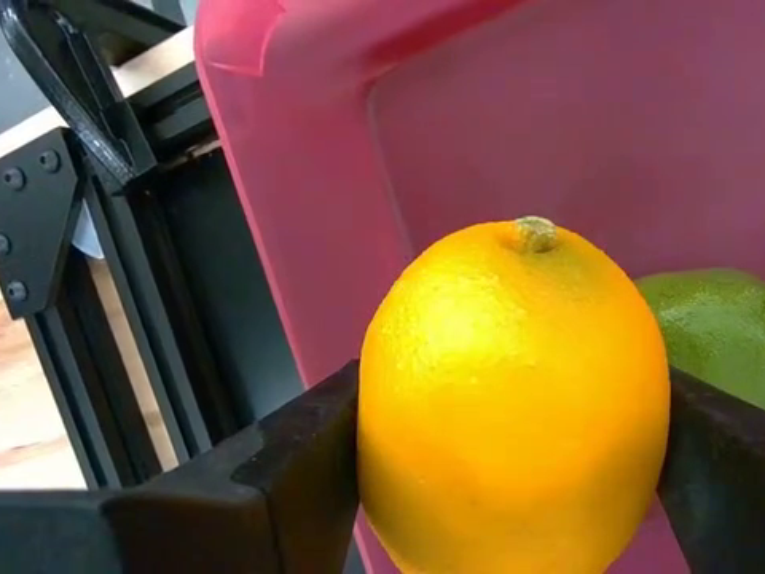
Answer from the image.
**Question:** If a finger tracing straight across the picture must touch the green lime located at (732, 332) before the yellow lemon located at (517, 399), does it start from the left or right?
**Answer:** right

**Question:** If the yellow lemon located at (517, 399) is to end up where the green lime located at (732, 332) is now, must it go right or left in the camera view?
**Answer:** right

